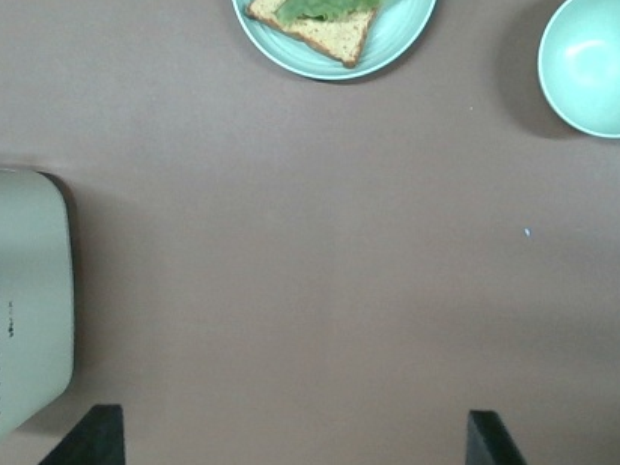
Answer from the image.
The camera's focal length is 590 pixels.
Say whether point x=563, y=3 is located less than 9 in from the camera that shot this. Answer yes or no.

no

Give the depth of point x=515, y=133 relative to the camera. Give it in inches.

21.9 in

Estimate how far from the lens point x=30, y=161 is. Give it in inches.

24.5 in

Give me the range from the camera to point x=249, y=26. Give it in inches.

21.9 in

How far is point x=325, y=149 from where the picture was taken (inches)?

22.9 in

what depth is point x=325, y=237 at
Give it in inches.

23.3 in

Tell me how far into the scene point x=38, y=35 sits, measured from the camera. Give it in inches.

23.7 in

If you stretched a string from point x=30, y=161 straight to point x=38, y=35, how long would it be (inches)?

5.1 in

